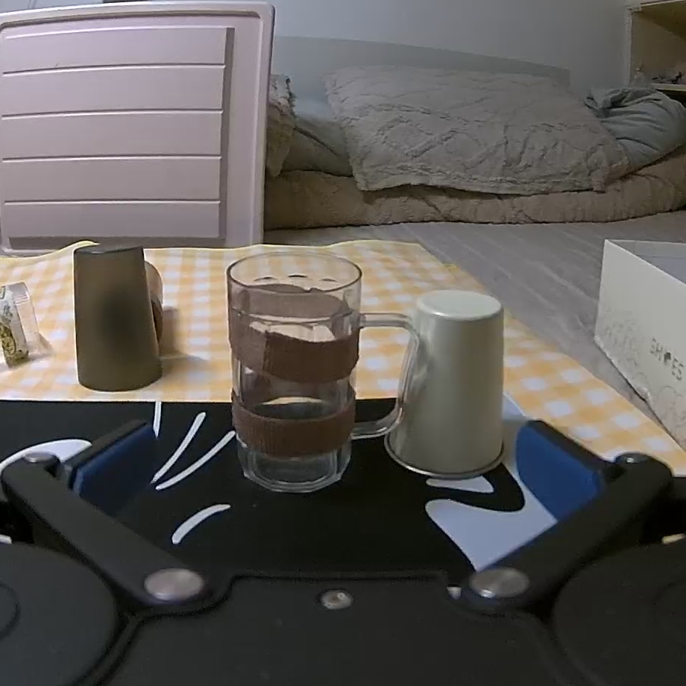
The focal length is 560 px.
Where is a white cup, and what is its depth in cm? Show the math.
Location: (447, 431)
Opposite edges: (444, 290), (444, 477)
Size in the image = 477 - 290 = 187 px
Real size ≈ 12.0 cm
Distance from the camera = focal length × real size / size in the image = 560 × 12.0 / 187 = 35.9 cm
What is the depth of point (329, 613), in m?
0.051
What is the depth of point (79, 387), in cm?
42.6
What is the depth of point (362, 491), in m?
0.321
